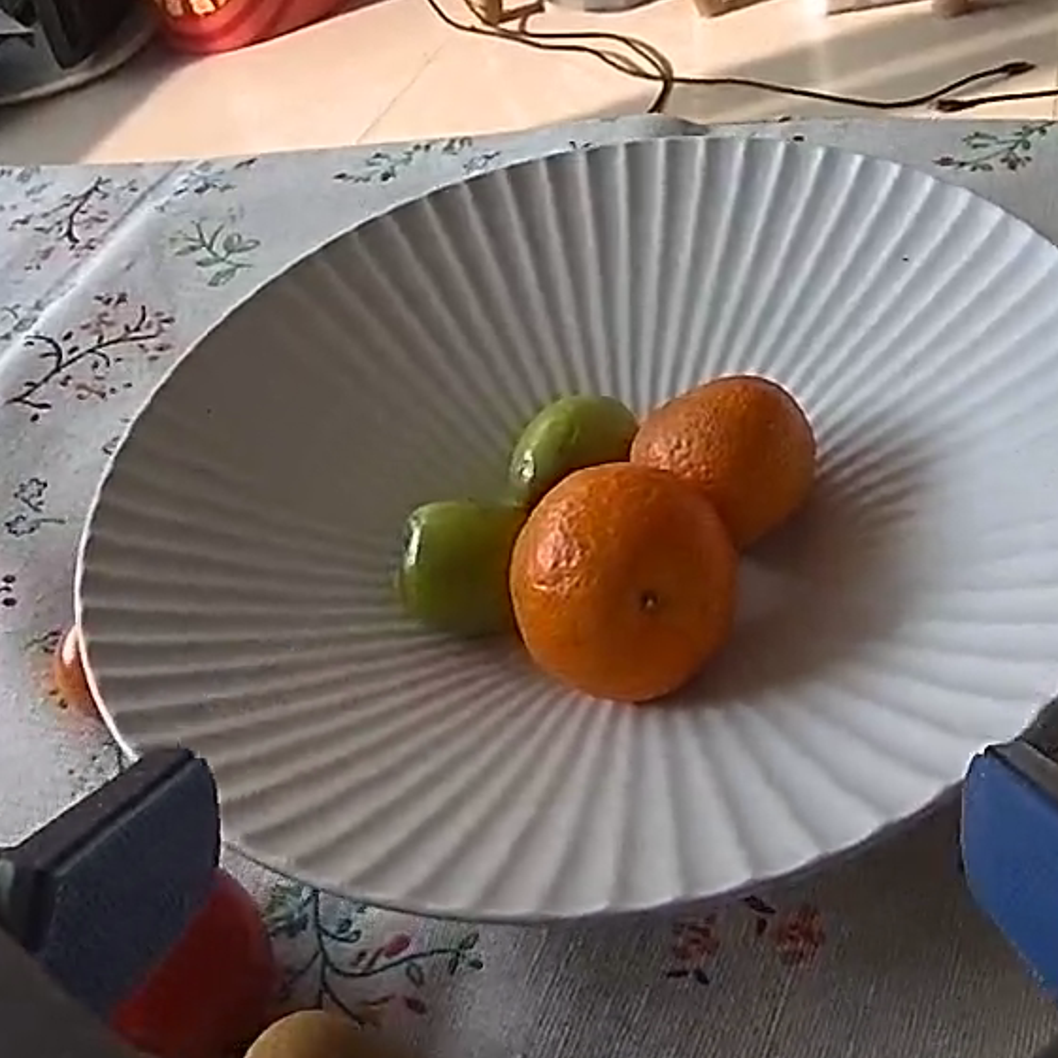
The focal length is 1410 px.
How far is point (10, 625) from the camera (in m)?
0.313
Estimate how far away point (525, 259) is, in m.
0.331
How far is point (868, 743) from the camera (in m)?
0.213
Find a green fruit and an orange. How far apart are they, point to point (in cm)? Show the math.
Green fruit: pixel (459, 551), depth ≈ 26.5 cm
Orange: pixel (625, 559), depth ≈ 23.5 cm
Difference across the image ≈ 3.1 cm
Depth difference = 26.5 − 23.5 = 3.0 cm
Total distance = √(difference across the image² + depth difference²) = √(3.1² + 3.0²) = 4.3 cm
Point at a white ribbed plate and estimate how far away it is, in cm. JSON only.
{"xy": [960, 559], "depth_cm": 24.5}
